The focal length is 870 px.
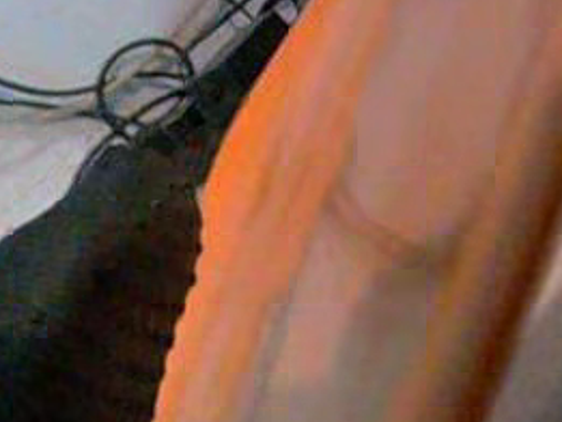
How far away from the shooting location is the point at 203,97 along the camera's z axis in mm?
607

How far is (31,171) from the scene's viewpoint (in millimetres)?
822

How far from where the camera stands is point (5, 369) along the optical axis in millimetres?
69

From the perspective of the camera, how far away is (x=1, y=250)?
8.1 centimetres

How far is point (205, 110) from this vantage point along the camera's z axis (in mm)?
616

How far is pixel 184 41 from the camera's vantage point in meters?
0.812

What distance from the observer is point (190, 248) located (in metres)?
0.099
